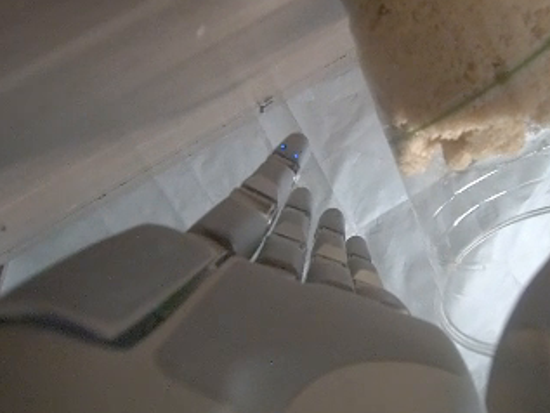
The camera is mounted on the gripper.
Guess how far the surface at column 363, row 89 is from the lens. 0.650 m or so.
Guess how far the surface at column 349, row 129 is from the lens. 0.662 m or so.
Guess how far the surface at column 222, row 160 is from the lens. 0.699 m or so.
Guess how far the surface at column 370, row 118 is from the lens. 0.655 m or so.
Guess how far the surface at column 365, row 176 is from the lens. 0.672 m or so.
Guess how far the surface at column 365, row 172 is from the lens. 0.670 m or so.
